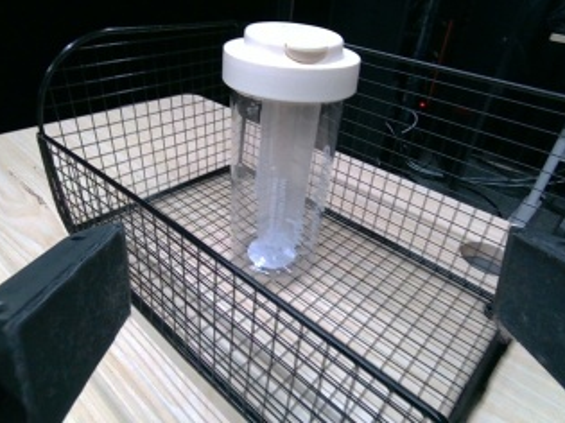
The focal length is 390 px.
How long is the lid at (289,63) from one end to the other in mm? Answer: ~78 millimeters
The basket at (424,210) or the lid at (289,63), farther from camera? Answer: The basket
